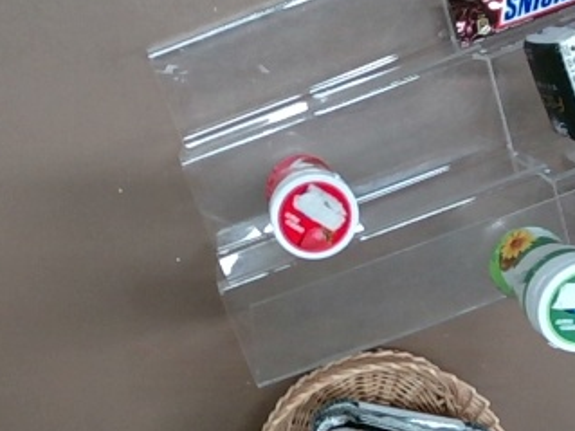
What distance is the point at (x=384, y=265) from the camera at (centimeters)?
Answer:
50.3 cm
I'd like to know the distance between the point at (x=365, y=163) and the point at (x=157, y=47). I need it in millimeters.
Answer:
191 mm
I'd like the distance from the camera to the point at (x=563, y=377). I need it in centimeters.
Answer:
65.1 cm
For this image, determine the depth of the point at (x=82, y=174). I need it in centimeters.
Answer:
58.3 cm
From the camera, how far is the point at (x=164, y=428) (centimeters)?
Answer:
64.4 cm
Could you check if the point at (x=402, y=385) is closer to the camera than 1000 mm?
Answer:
Yes
